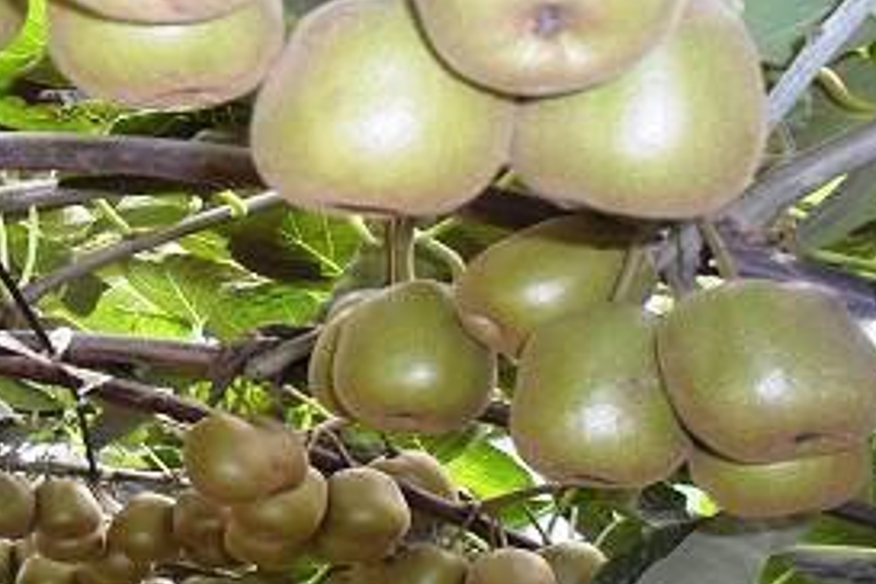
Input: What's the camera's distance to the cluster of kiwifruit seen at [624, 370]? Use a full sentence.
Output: The cluster of kiwifruit seen at [624, 370] sits 653 mm from the camera.
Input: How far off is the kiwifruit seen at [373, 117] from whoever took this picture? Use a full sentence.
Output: The kiwifruit seen at [373, 117] sits 566 mm from the camera.
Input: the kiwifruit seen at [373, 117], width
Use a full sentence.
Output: The kiwifruit seen at [373, 117] is approximately 52 mm in width.
